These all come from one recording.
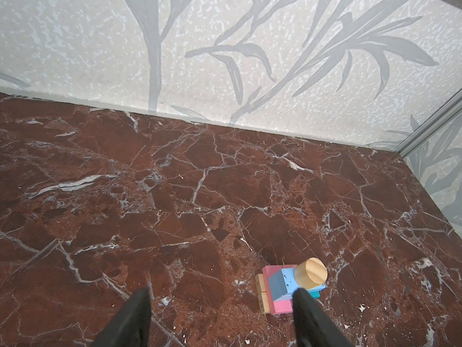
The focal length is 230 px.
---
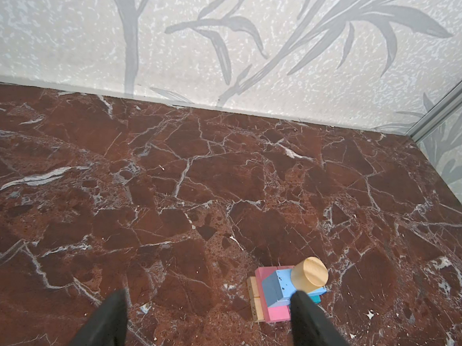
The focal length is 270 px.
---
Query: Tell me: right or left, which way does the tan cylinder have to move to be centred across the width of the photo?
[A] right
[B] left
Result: B
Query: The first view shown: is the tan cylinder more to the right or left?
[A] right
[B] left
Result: A
